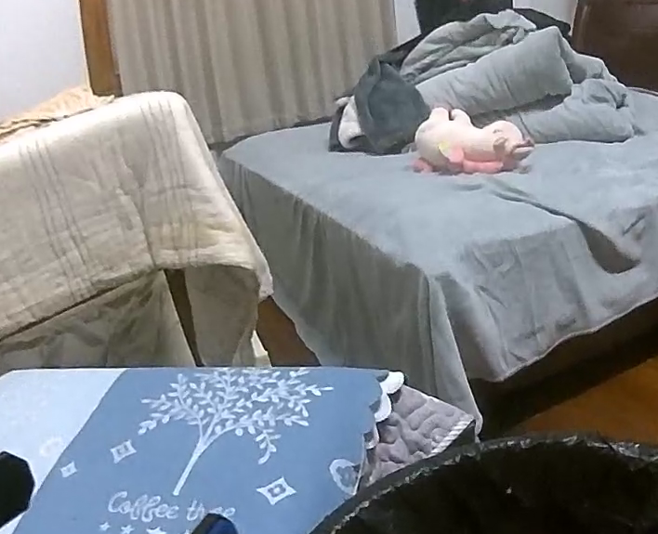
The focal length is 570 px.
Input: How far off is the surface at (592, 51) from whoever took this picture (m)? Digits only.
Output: 2.874
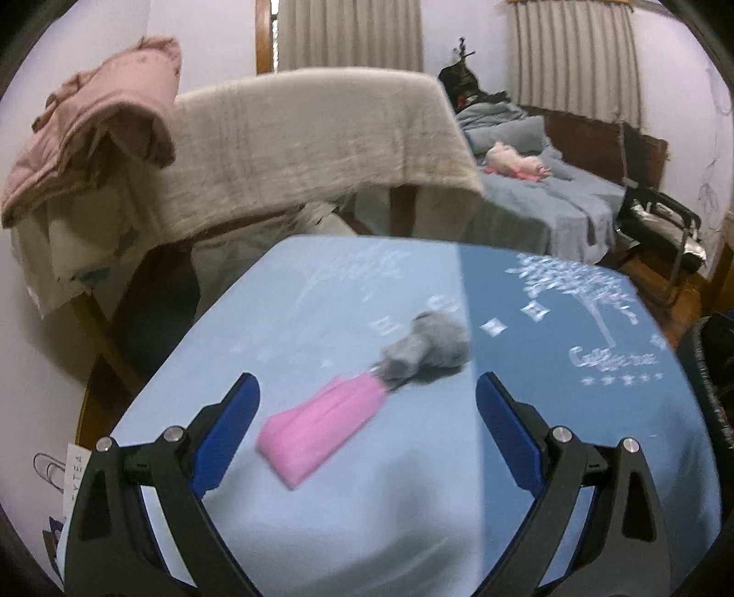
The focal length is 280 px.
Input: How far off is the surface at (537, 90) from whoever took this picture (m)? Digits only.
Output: 1.922
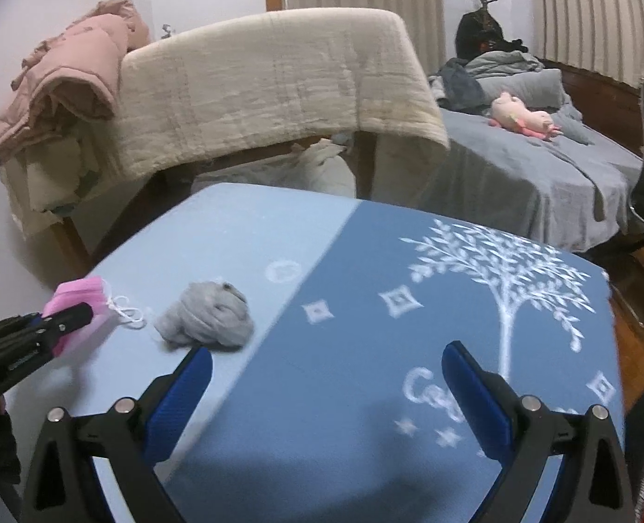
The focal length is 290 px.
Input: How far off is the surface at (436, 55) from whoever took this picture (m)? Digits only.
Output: 2.057
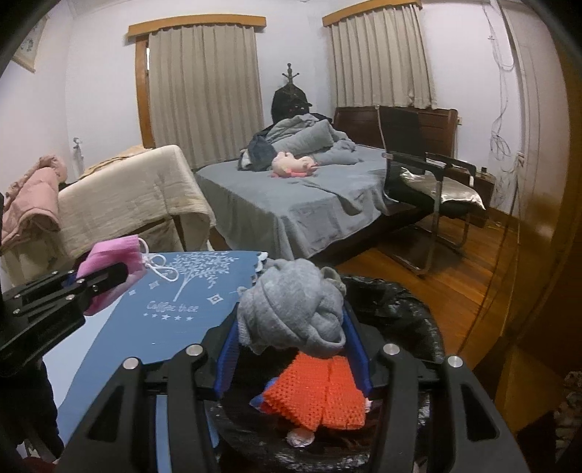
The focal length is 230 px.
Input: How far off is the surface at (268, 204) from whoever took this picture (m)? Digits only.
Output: 1.024
